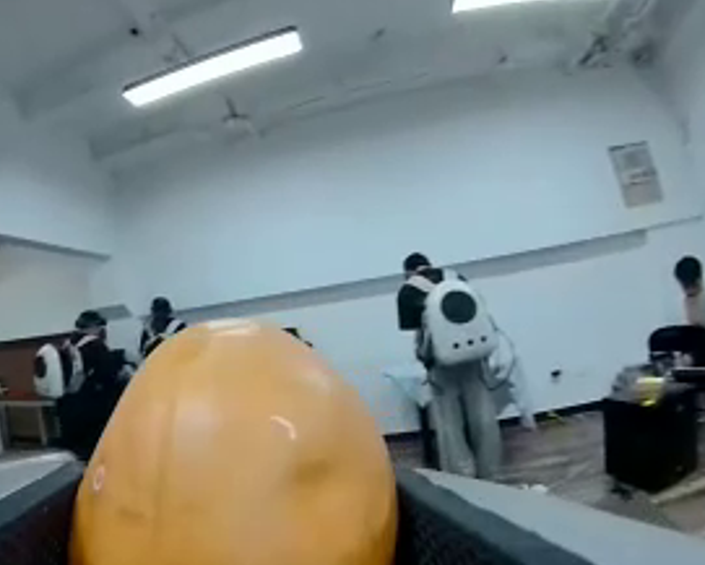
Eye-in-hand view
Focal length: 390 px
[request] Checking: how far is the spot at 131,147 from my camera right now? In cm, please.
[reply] 359.0 centimeters.
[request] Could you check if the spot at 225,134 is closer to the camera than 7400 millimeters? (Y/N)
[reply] Y.
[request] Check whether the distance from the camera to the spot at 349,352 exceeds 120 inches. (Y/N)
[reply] Y.
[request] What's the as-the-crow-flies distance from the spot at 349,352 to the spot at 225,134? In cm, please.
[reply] 254.9 centimeters.
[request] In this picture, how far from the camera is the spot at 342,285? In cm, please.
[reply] 379.7 centimeters.
